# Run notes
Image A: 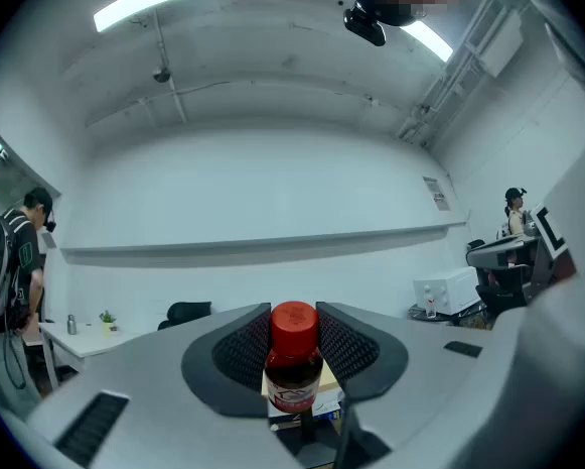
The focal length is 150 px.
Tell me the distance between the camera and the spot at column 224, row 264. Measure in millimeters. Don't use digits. one thousand one hundred thirty-five millimetres
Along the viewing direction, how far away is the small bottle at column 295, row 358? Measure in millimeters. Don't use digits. ninety-three millimetres
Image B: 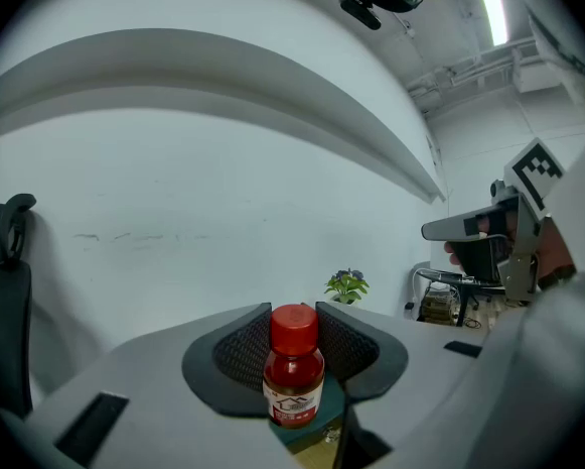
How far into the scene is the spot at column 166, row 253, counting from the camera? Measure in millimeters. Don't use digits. two hundred eighty-eight millimetres
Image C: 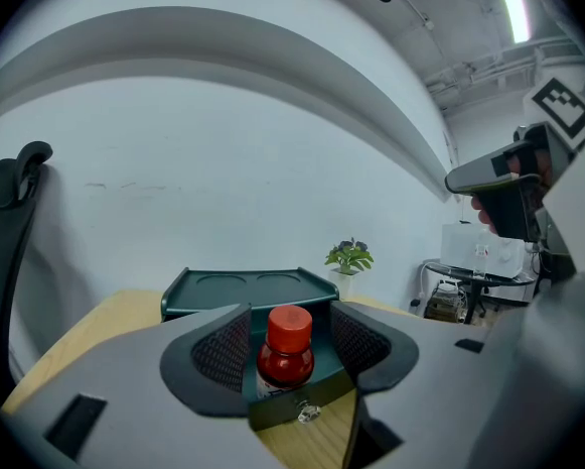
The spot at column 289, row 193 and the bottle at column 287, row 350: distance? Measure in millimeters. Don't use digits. three hundred ninety-one millimetres
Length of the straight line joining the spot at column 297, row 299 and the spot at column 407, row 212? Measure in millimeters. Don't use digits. nine hundred forty millimetres
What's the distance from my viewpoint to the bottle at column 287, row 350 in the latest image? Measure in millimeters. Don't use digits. ninety-one millimetres
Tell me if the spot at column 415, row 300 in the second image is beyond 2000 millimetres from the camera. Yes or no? no
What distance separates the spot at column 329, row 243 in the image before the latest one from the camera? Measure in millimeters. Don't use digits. five hundred thirty-five millimetres
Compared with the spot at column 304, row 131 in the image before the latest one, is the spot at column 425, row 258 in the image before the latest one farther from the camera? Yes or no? yes
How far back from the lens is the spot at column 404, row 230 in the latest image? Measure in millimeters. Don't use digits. seven hundred eighty millimetres
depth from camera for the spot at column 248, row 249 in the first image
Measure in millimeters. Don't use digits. one thousand two hundred five millimetres
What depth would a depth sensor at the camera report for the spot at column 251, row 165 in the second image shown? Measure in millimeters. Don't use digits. three hundred ninety-six millimetres
